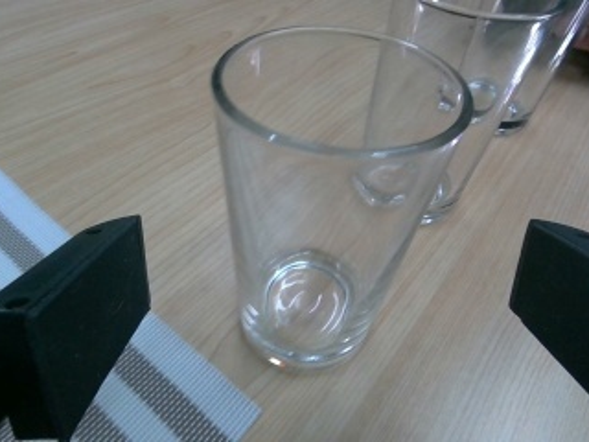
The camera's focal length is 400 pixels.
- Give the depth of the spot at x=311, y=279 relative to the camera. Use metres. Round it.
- ~0.11 m
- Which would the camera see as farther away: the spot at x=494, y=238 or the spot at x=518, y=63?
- The spot at x=494, y=238
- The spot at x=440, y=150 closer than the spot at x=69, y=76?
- Yes
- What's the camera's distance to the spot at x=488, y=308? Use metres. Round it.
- ~0.19 m
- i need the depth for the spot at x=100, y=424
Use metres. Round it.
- ~0.14 m
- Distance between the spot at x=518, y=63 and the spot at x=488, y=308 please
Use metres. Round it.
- ~0.11 m
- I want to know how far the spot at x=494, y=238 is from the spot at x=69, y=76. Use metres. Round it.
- ~0.31 m
